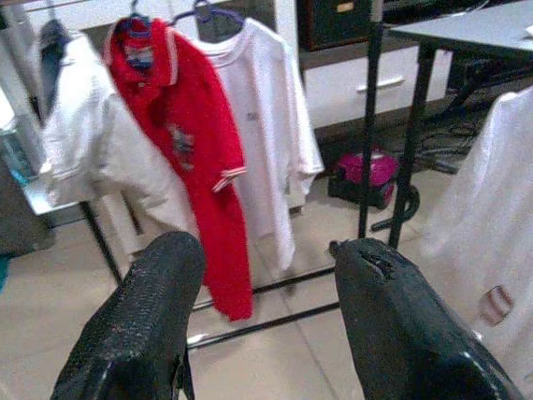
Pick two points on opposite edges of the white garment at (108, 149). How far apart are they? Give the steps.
Real size ≈ 19.5 cm
Edge pixels: (48, 189), (141, 128)
Size in pixels = √((141 - 48)² + (189 - 128)²) = 111 px
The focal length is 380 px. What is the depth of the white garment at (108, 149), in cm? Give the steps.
Depth = focal length × real size / size in pixels = 380 × 19.5 / 111 = 66.8 cm
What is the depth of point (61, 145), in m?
0.595
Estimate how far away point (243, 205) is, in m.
0.832
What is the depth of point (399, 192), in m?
1.034
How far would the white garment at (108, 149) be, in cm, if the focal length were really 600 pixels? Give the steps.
Depth = focal length × real size / size in pixels = 600 × 19.5 / 111 = 105.4 cm
